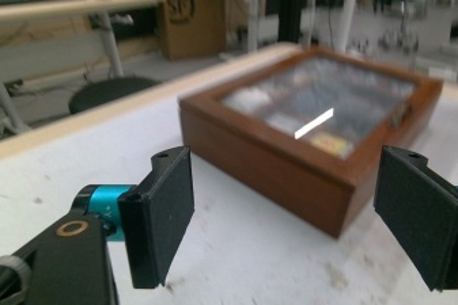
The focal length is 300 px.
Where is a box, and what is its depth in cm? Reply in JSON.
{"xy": [190, 18], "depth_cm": 235.7}
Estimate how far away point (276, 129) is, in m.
0.252
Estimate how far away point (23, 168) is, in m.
0.298
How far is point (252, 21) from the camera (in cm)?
212.3
